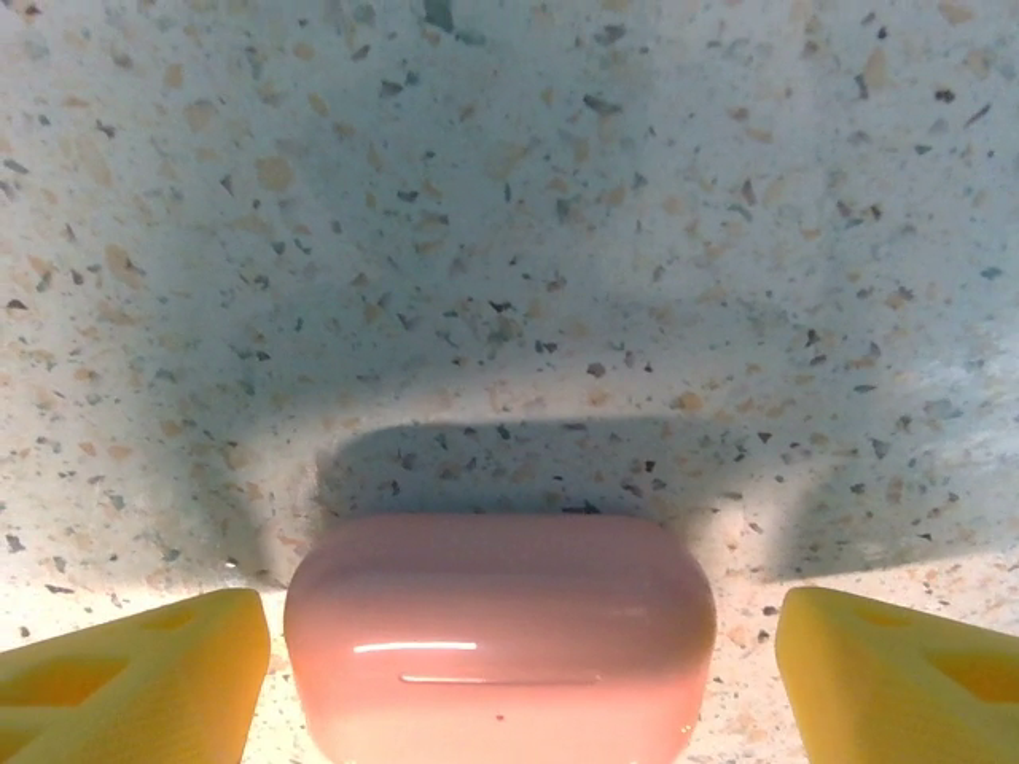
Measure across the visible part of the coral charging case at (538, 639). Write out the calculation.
Real span: about 5.8 cm
Endpoints: (285, 639), (714, 639)
Apparent span = 714 - 285 = 429 px
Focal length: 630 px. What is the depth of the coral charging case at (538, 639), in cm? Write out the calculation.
Distance = focal length * real span / apparent span = 630 * 5.8 / 429 = 8.5 cm
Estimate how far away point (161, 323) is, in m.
0.083
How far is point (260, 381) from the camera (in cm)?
8.7
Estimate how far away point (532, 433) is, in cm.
9.0
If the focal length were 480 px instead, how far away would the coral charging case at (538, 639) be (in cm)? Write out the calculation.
Distance = focal length * real span / apparent span = 480 * 5.8 / 429 = 6.5 cm
